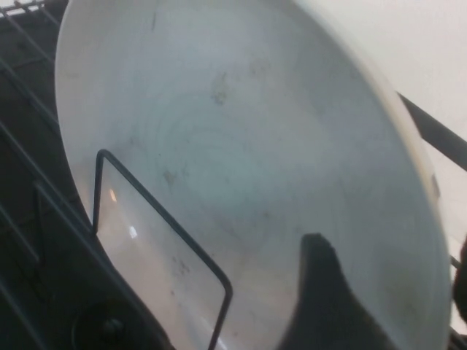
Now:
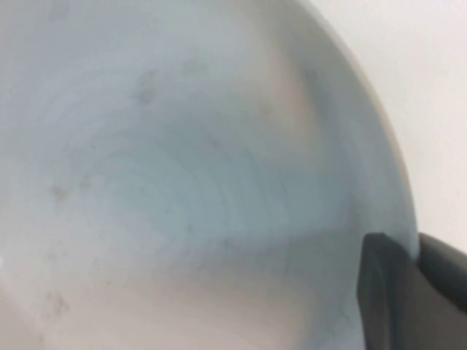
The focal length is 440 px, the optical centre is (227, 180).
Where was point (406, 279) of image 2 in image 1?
on the gripper
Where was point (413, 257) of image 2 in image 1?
on the gripper
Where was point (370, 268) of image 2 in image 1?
on the gripper
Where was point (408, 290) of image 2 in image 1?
on the gripper
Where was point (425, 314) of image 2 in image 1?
on the gripper
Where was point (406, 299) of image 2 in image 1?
on the gripper
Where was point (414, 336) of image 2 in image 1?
on the gripper
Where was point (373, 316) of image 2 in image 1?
on the gripper
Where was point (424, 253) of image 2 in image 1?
on the gripper
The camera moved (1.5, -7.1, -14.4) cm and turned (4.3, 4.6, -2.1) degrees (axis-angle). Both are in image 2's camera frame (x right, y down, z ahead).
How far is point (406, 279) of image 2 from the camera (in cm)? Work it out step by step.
In image 1: it moves with the camera, so can't triangulate
Estimated depth ≈ 8.8 cm
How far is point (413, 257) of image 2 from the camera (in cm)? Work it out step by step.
In image 1: it moves with the camera, so can't triangulate
Estimated depth ≈ 10.6 cm
